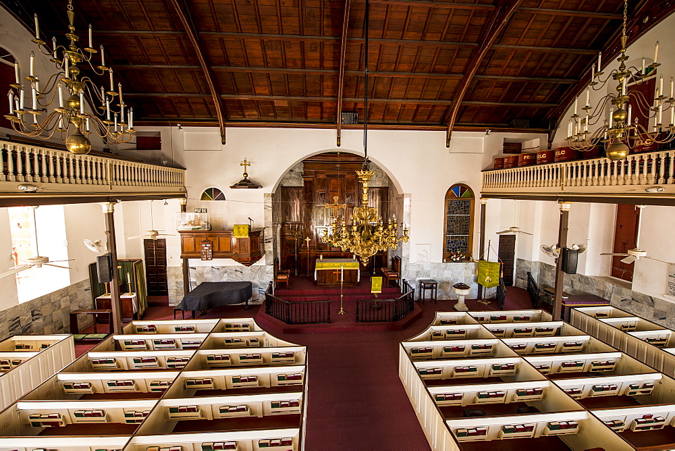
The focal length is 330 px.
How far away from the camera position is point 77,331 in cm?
971

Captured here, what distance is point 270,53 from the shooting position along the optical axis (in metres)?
9.77

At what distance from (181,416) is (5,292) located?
6418mm

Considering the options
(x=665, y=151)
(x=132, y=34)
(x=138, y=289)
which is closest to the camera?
(x=665, y=151)

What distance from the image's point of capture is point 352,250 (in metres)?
6.89

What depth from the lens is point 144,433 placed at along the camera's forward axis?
4.40 meters

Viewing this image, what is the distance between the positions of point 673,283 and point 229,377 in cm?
1088

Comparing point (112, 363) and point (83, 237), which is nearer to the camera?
point (112, 363)

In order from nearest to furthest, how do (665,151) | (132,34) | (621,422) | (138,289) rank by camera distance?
(621,422), (665,151), (132,34), (138,289)

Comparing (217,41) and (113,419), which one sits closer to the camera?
(113,419)

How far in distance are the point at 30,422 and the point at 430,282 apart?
1098cm

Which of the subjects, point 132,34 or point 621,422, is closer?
point 621,422

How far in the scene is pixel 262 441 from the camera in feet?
14.2

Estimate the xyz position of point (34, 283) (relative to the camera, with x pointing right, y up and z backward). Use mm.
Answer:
(-8589, -1637, -9281)

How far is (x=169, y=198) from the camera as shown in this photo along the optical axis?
1065 cm

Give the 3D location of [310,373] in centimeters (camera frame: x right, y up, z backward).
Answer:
(-63, -341, -755)

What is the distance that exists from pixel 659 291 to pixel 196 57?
47.6ft

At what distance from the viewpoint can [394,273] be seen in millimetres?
12781

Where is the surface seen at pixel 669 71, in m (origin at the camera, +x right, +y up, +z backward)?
(8.33, 3.87, -8.21)

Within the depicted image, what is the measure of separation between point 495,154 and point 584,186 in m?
5.15

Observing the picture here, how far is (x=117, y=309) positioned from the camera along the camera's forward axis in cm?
827

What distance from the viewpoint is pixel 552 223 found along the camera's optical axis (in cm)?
1264

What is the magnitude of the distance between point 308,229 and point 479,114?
8300mm
